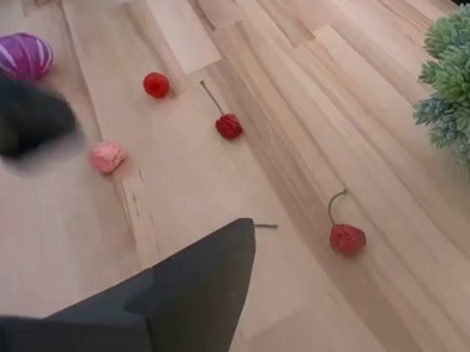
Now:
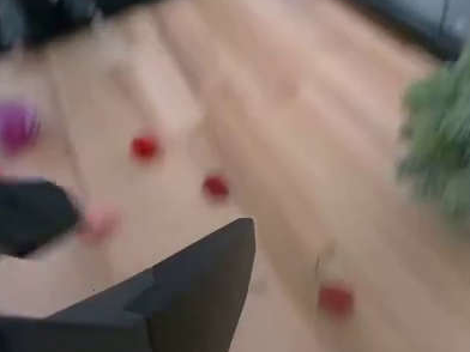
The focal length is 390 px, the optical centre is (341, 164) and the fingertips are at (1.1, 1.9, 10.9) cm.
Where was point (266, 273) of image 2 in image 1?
[280, 216]
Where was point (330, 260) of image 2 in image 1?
[344, 201]
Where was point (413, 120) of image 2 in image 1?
[437, 56]
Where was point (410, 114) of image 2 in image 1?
[435, 50]
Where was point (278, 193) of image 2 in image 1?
[292, 134]
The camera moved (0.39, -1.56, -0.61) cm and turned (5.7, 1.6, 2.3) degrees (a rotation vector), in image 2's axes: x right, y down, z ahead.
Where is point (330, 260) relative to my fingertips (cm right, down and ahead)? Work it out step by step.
In image 1: (344, 201)
Lens distortion: small
Corrected for the turn = (344, 201) rotated by (-5.7, -1.6, -2.3) degrees = (335, 241)
Parallax in y = 241 − 260 = -19 px
Pixels from centre = 241 − 164 = 77 px
Depth = (focal length × move down − pixels from centre × move ahead) / parallax = (390 × (-1.56) − 77 × (-0.61)) / (-19) = (-608.4 − (-46.97)) / (-19) = -561.43 / (-19) = 29.5 cm
Right of the camera = (x − centre x) × depth / focal length = (330 − 341) × 29.5 / 390 = -0.8 cm
Down from the camera = (y − centre y) × depth / focal length = (260 − 164) × 29.5 / 390 = 7.3 cm
From the fingertips = (right, down, depth) − fingertips = (-0.8, 7.3, 29.5) − (1.1, 1.9, 10.9) = (-1.9, 5.4, 18.6) cm
Would the fingertips close on that exact spot? no
